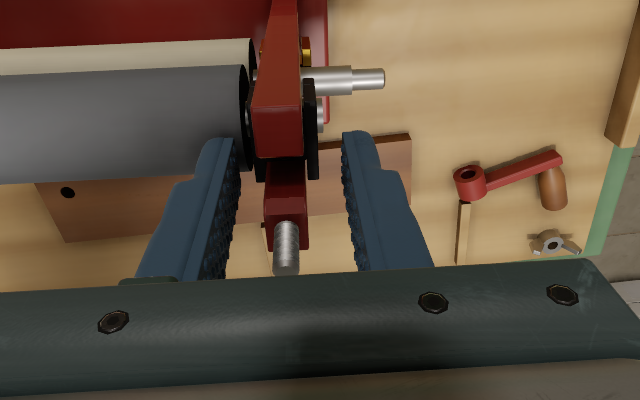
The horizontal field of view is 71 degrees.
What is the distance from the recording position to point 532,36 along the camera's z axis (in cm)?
29.4

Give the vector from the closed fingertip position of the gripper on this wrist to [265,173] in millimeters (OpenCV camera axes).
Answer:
(-10, 5, 6)

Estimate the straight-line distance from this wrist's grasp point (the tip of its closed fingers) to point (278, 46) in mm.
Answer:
46

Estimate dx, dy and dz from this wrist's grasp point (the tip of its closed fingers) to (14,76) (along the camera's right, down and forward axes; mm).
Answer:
(-103, -31, 5)

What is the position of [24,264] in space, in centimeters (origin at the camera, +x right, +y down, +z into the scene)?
(-24.6, 5.4, 37.6)

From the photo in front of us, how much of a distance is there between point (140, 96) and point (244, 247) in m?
0.23

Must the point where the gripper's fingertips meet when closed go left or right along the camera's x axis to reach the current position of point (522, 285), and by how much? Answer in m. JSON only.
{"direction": "right", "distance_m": 0.044}

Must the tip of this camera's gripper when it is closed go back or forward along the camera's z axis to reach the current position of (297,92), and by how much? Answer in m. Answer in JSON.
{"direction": "back", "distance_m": 0.031}

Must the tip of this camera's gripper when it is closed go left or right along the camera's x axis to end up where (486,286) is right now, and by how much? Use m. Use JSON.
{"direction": "right", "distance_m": 0.038}

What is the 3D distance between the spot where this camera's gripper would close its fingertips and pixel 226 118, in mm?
27

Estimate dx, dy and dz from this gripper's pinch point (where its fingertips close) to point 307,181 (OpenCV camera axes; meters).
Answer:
(0.002, 0.001, 0.169)

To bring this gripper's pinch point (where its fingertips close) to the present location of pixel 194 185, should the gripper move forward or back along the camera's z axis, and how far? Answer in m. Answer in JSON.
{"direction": "back", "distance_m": 0.034}

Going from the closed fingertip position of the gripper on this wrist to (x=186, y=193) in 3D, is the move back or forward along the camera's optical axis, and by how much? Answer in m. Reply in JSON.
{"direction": "back", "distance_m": 0.038}

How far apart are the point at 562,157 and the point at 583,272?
0.31 metres

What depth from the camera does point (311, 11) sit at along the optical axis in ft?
0.87

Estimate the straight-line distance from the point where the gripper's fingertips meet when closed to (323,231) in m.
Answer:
0.21

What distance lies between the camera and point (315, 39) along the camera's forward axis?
0.27 m

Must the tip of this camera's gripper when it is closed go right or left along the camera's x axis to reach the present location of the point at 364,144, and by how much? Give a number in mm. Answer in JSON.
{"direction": "right", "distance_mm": 25}

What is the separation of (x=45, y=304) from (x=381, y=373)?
0.06 m

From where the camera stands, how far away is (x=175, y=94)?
16.0cm
